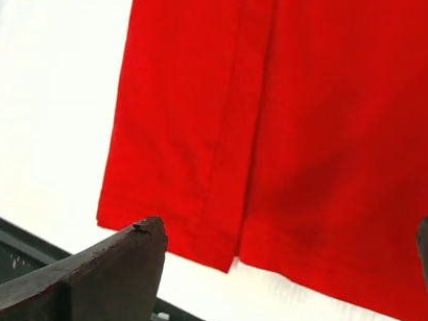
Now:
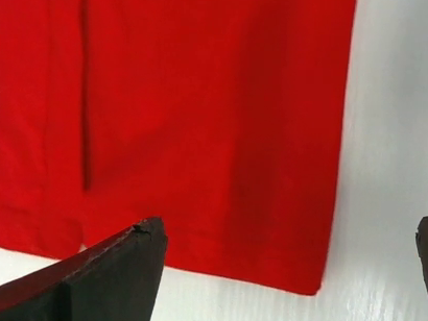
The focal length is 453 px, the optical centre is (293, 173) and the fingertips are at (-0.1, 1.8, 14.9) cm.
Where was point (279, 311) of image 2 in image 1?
out of view
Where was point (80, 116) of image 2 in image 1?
[251, 143]
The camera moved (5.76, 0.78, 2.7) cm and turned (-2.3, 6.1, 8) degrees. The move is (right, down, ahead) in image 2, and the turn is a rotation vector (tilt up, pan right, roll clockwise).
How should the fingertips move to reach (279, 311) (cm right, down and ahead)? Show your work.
Same point in image 1: out of view, so can't triangulate
Depth by eye ~ 22.2 cm
Right of the camera = (x - centre x) * depth / focal length = (279 - 293) * 22.2 / 453 = -0.7 cm
Down from the camera = (y - centre y) * depth / focal length = (311 - 173) * 22.2 / 453 = 6.8 cm
From the fingertips = (right, down, depth) - fingertips = (-0.7, 6.8, 22.2) - (-0.1, 1.8, 14.9) = (-0.6, 5.0, 7.3) cm
Would closing now pinch that exact spot? no
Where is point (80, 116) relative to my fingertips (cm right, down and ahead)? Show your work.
Same point in image 1: (251, 143)
Lens distortion: small
Corrected for the turn = (251, 143) rotated by (2.3, -6.1, -8) degrees = (196, 134)
Shift in x = 196 - 80 = 116 px
Pixels from centre = 196 - 293 = -97 px
Depth = (focal length * move right - pixels from centre * move ahead) / shift = (453 * 5.76 - (-97) * 2.7) / 116 = (2609.28 - (-261.9)) / 116 = 2871.18 / 116 = 24.8 cm
Right of the camera = (x - centre x) * depth / focal length = (80 - 293) * 24.8 / 453 = -11.7 cm
Down from the camera = (y - centre y) * depth / focal length = (116 - 173) * 24.8 / 453 = -3.1 cm
From the fingertips = (right, down, depth) - fingertips = (-11.7, -3.1, 24.8) - (-0.1, 1.8, 14.9) = (-11.6, -4.9, 9.9) cm
Would closing now pinch that exact spot? no
